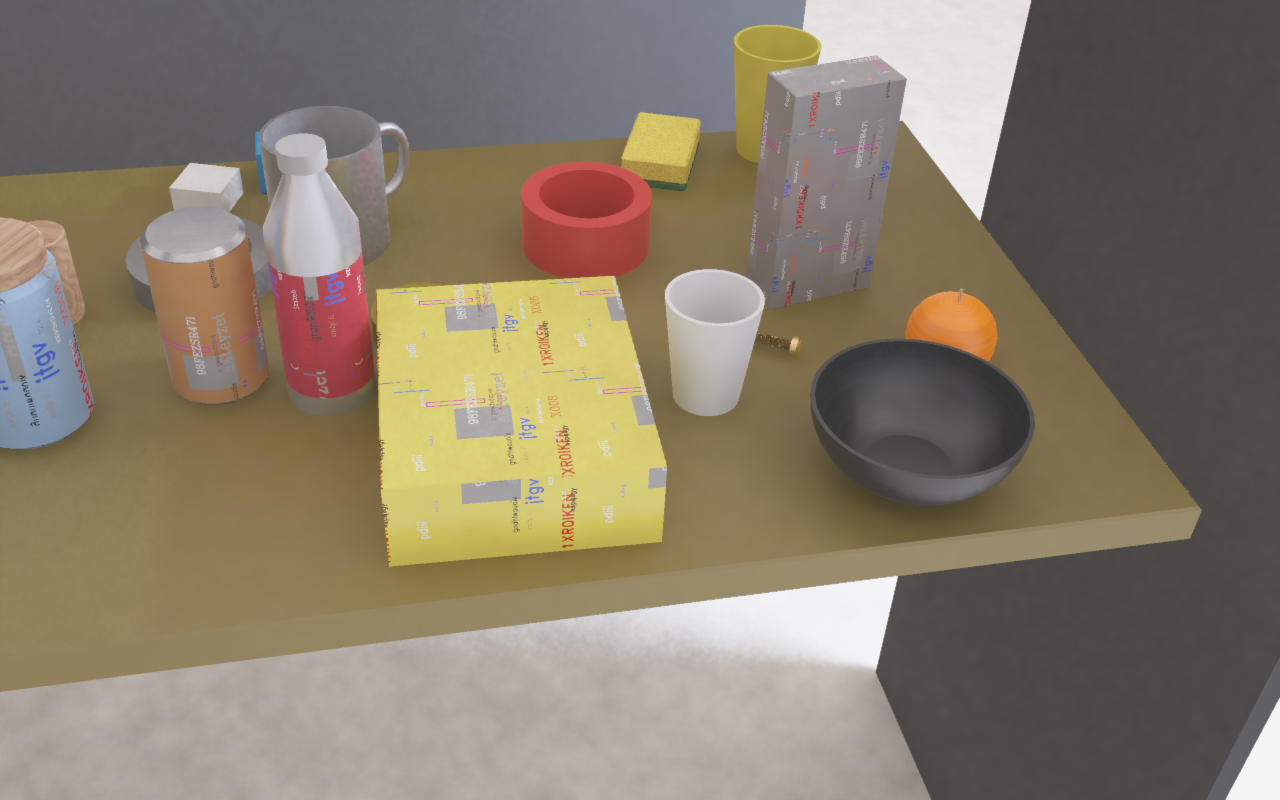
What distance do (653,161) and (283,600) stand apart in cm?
54.2

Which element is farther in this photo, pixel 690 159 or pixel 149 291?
pixel 690 159

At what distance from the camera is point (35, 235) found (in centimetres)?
82.4

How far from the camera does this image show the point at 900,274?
1080 millimetres

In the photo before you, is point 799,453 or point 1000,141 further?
point 1000,141

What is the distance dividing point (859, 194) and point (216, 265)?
463mm

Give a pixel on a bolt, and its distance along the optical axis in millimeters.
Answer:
(780, 343), 983 millimeters

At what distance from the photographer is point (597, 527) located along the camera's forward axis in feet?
2.67

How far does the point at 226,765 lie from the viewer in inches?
66.74

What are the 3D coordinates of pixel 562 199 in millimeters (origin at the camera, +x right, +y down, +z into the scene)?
(-64, -165, 1105)

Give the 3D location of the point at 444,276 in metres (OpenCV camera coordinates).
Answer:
(-0.153, -0.097, 1.051)

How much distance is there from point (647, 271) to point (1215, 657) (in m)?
0.55

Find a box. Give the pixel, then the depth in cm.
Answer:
[823, 178], 97.5 cm

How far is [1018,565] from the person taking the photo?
1394 mm

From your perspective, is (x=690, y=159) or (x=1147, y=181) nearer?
(x=1147, y=181)

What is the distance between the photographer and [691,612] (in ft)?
6.33

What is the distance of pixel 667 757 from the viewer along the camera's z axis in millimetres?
1732

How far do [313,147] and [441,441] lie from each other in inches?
7.74

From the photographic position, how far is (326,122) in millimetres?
1064
